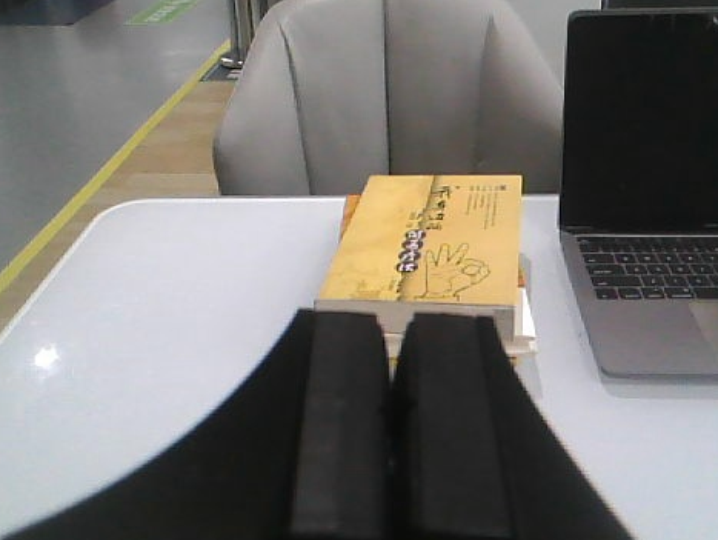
the spot at pixel (16, 474) camera depth: 510 mm
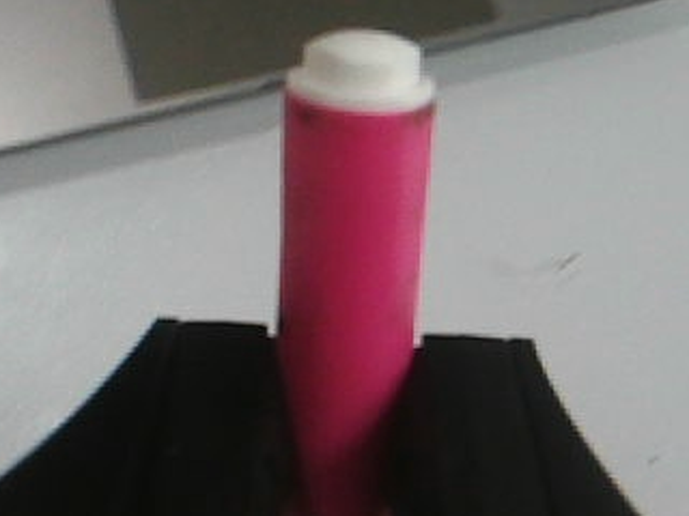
the spot at pixel (24, 130) camera depth: 347 mm
